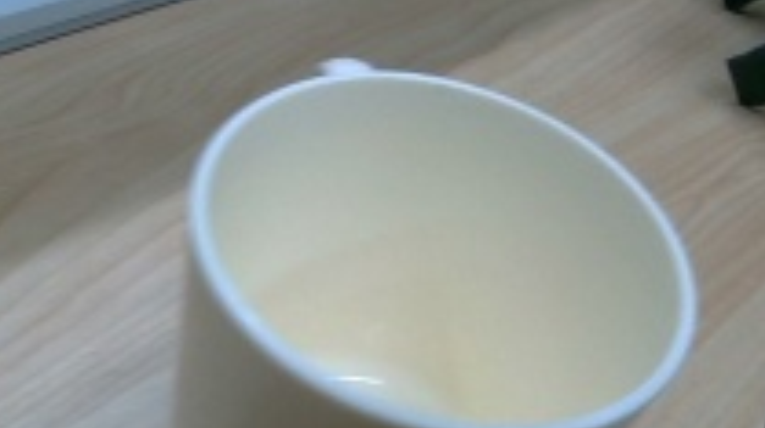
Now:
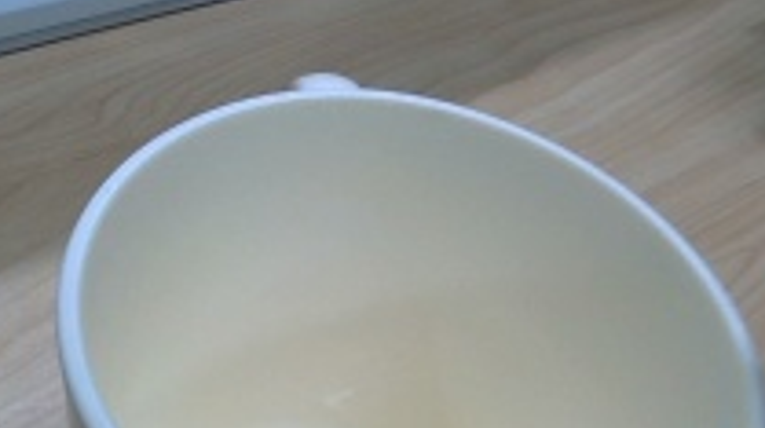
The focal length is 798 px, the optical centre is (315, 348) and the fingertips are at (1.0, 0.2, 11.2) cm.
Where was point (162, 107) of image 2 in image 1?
[177, 87]
